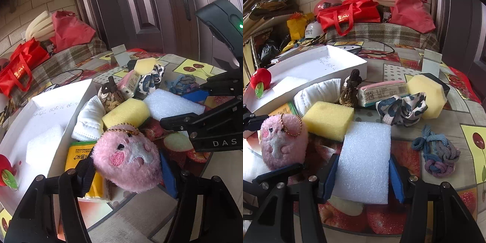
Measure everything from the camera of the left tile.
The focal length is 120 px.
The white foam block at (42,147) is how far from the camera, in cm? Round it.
~16 cm
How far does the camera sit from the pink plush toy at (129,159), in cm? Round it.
~9 cm
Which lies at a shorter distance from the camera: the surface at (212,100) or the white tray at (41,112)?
the surface at (212,100)
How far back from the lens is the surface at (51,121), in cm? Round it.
~23 cm
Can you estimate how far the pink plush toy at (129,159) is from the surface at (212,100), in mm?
~202 mm
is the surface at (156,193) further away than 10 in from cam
no
